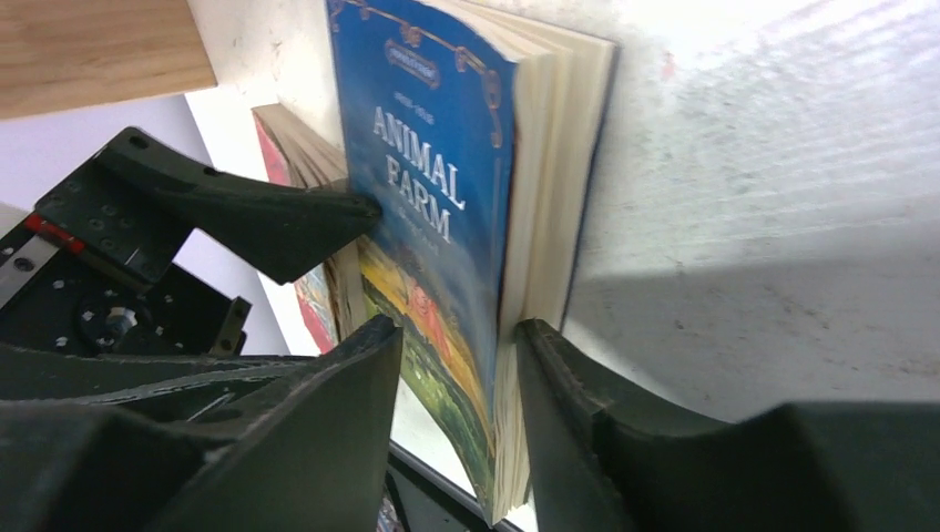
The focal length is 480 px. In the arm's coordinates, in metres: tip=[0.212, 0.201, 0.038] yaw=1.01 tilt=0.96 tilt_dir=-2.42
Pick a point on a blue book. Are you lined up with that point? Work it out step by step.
Blue book: pixel (471, 83)
Going straight down, the gripper lands at: (483, 310)
Gap right in the image ≈ -0.012 m
Gap up in the image ≈ 0.067 m
Image right, in the arm's axes = (cos(yaw), sin(yaw)) = (cos(1.01), sin(1.01)) = (0.532, 0.847)
Image up, in the arm's axes = (-sin(yaw), cos(yaw)) = (-0.847, 0.532)
Move = gap right · image right + gap up · image up = -0.012 · (0.532, 0.847) + 0.067 · (-0.847, 0.532) = (-0.063, 0.025) m
Target = tip + move = (0.212, 0.201) + (-0.063, 0.025) = (0.149, 0.226) m
Distance to move = √((-0.063)² + 0.025²) = 0.068 m
Lined up (within 0.02 m)? 0.068 ≥ 0.02, so no
